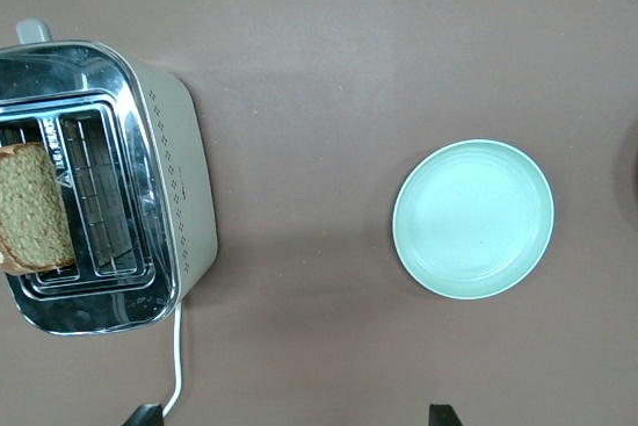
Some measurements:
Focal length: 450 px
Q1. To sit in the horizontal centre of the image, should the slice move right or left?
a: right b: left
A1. a: right

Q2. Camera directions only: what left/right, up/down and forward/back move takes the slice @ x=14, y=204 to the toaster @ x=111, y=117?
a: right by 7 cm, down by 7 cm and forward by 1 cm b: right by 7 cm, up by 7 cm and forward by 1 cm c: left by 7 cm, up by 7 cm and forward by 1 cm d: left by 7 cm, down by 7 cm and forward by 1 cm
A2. b: right by 7 cm, up by 7 cm and forward by 1 cm

